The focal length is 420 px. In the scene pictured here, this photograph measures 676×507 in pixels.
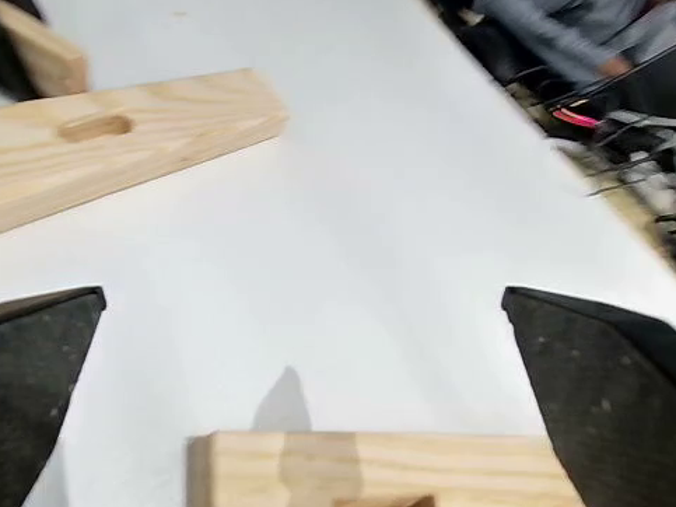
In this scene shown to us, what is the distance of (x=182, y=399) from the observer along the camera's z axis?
144 mm

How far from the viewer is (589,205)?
0.434 m

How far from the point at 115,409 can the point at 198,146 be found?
125mm

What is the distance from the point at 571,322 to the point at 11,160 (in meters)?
0.175

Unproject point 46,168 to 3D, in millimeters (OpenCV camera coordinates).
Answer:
(-106, -31, 149)

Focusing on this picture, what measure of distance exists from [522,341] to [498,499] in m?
0.091

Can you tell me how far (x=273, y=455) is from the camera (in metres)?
0.129

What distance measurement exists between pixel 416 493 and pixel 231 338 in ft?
0.284

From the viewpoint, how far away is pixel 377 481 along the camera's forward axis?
0.138 m

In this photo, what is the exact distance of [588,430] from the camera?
72mm

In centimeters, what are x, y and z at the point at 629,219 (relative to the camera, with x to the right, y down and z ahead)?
(31.1, -3.6, 48.5)

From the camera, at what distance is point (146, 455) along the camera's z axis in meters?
0.128

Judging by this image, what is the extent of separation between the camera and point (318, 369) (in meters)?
0.178

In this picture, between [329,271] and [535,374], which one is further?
[329,271]

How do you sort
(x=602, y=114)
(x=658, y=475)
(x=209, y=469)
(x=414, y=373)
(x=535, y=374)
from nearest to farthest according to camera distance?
(x=658, y=475) → (x=535, y=374) → (x=209, y=469) → (x=414, y=373) → (x=602, y=114)

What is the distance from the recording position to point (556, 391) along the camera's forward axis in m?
0.082

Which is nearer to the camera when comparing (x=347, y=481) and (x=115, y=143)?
(x=347, y=481)

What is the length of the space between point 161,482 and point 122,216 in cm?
10.7

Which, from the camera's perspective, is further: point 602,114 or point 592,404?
point 602,114

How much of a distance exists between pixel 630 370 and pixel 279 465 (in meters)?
0.101

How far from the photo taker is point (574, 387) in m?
0.076

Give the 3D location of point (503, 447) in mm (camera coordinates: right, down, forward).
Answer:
(63, 74, 165)

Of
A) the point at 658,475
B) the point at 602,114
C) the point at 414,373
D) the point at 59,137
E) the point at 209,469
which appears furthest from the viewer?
the point at 602,114
